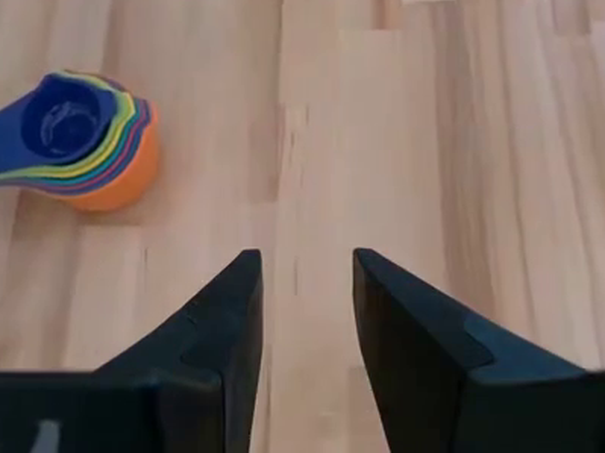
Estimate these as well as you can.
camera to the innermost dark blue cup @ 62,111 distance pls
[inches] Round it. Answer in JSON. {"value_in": 12}
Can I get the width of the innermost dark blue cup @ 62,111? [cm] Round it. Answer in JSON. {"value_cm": 5}
